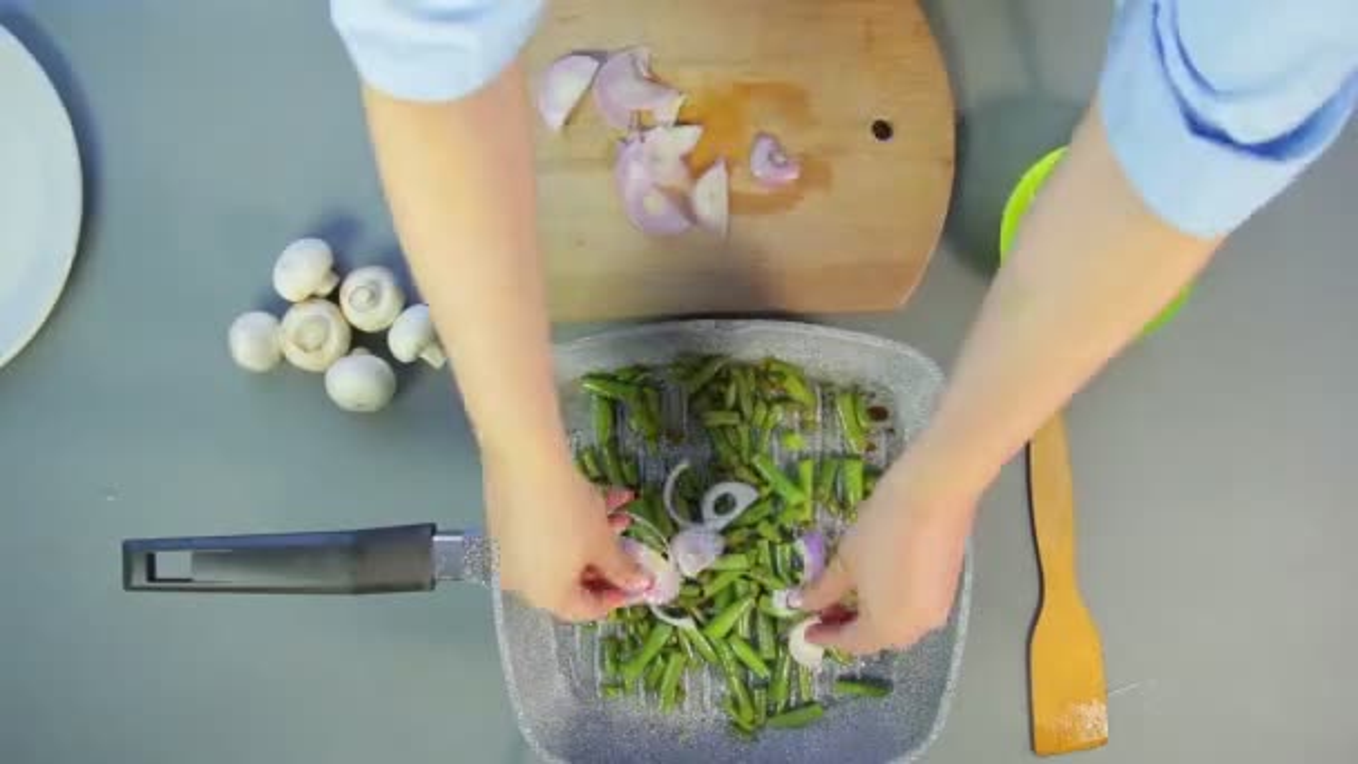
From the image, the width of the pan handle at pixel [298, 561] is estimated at 30 mm.
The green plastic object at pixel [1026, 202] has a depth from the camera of 1076 mm.
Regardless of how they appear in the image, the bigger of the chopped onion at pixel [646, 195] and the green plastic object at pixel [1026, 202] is the green plastic object.
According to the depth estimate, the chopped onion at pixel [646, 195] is 1085 mm from the camera.
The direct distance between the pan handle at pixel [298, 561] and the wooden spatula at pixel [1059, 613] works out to 441 mm.
